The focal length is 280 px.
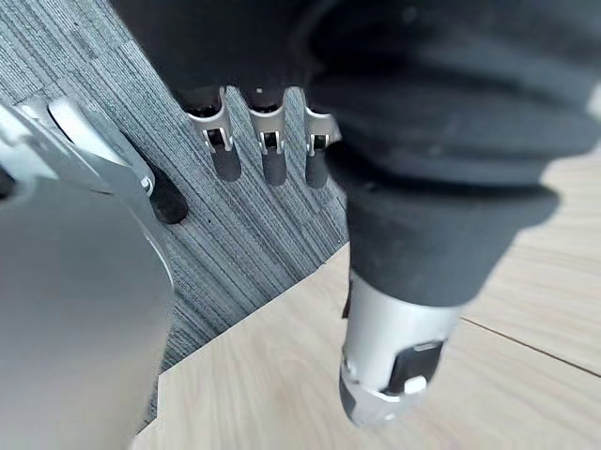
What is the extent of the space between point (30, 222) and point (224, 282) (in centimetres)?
53.4

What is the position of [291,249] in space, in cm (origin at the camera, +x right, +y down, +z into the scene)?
(-4.1, 4.1, 67.9)

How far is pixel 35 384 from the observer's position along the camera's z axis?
7.8 centimetres

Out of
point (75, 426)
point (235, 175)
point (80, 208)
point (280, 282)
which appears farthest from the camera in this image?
point (280, 282)

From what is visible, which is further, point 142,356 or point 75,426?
point 142,356

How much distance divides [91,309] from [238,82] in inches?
3.92

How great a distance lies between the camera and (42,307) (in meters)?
0.089

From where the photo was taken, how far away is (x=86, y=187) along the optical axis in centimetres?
16.4

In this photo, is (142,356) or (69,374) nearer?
(69,374)

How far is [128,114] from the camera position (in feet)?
1.640

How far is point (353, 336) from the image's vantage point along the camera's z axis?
0.071 meters

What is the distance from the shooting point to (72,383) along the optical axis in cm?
9.0

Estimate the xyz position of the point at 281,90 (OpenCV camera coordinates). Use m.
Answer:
(-0.013, -0.066, 0.132)

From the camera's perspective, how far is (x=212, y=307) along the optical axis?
24.21 inches

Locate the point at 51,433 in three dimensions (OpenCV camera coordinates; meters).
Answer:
(-0.074, 0.058, 0.080)

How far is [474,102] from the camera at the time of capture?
0.125 feet

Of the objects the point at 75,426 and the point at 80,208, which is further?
the point at 80,208

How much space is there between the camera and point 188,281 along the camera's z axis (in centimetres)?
58.6

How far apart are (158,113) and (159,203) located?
164 millimetres

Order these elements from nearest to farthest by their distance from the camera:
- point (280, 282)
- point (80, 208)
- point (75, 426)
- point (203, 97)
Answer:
point (75, 426) → point (203, 97) → point (80, 208) → point (280, 282)

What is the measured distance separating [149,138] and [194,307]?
1.129ft

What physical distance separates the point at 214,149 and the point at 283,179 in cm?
5.4
